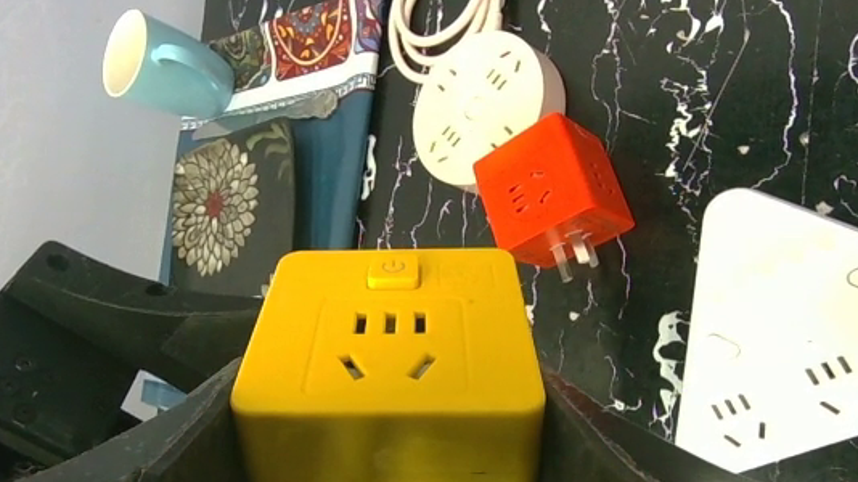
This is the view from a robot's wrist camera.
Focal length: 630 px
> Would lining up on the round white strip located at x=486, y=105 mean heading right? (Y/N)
Y
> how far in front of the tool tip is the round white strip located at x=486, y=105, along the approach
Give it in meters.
about 0.266 m
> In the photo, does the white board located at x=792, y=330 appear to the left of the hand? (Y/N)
N
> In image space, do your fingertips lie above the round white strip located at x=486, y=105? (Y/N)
N
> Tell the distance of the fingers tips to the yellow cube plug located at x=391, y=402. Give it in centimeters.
about 3.5 cm
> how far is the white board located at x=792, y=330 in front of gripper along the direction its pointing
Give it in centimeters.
about 7.8 cm
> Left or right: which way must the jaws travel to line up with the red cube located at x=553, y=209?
right
